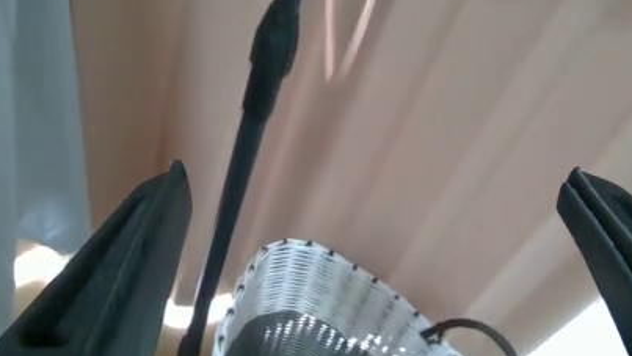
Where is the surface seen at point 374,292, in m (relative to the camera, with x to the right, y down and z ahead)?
(0.085, 0.167, 0.733)

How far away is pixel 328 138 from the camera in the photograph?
82.5cm

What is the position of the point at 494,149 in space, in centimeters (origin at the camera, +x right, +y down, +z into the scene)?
(27.7, -4.3, 78.1)

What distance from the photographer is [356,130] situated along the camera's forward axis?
811mm

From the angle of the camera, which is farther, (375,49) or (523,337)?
(523,337)

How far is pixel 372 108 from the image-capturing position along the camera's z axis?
78.4 cm

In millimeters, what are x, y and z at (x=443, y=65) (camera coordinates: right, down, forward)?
(180, -158, 723)

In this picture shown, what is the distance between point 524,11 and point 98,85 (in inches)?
22.89

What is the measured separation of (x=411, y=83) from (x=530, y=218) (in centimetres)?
31.4

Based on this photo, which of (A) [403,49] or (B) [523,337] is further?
(B) [523,337]

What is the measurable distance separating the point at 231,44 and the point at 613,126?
1.807 feet

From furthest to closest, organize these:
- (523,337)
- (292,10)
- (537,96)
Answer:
(523,337) > (537,96) > (292,10)

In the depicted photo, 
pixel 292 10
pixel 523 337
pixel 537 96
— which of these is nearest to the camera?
pixel 292 10

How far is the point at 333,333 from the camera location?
0.793m

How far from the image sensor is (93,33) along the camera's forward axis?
0.679 metres

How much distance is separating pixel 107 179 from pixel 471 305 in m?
0.716

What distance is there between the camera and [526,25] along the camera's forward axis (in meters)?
0.666

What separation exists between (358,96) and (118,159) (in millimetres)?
395

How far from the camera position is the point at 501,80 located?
0.714 meters

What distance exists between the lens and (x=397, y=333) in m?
0.713

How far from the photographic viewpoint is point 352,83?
761mm

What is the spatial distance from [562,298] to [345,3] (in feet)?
2.238

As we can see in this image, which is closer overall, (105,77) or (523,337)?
(105,77)
